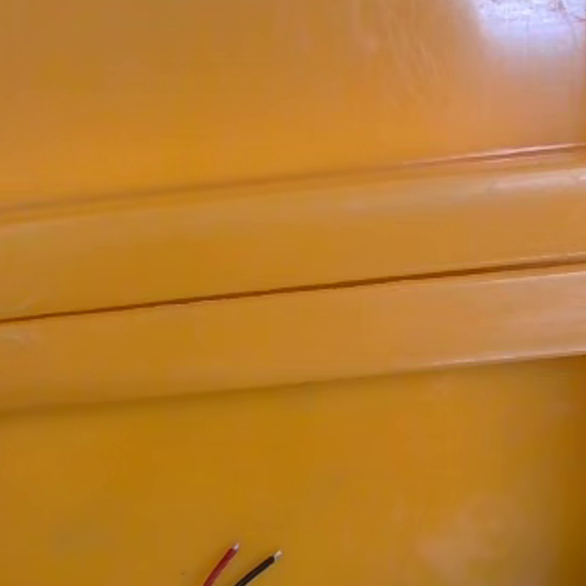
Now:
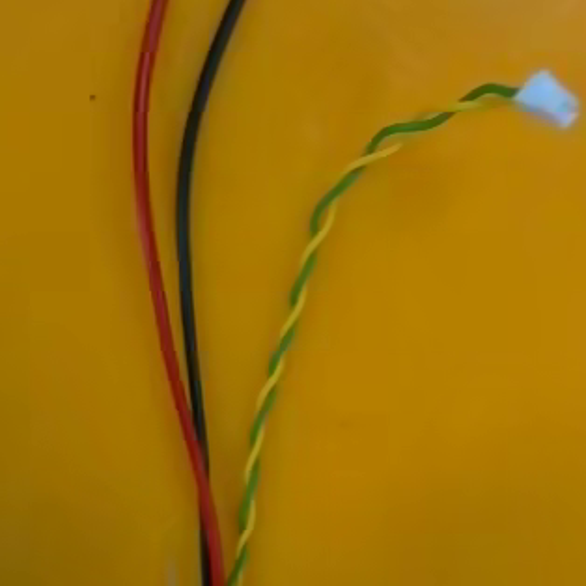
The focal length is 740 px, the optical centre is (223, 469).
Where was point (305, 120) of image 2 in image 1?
out of view
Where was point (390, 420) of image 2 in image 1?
out of view
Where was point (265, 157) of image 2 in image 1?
out of view
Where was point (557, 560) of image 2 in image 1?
out of view
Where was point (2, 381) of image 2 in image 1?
out of view
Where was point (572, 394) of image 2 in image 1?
out of view
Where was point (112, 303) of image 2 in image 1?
out of view
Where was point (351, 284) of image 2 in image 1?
out of view
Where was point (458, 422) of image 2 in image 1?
out of view
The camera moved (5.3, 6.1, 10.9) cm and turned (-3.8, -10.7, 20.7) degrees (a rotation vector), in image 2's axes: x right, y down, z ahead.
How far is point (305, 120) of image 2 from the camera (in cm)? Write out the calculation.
Match in image 1: out of view, so can't triangulate
Depth by eye ~ 9.8 cm
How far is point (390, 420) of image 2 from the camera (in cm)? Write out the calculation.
Match in image 1: out of view, so can't triangulate
Depth by eye ~ 11.3 cm
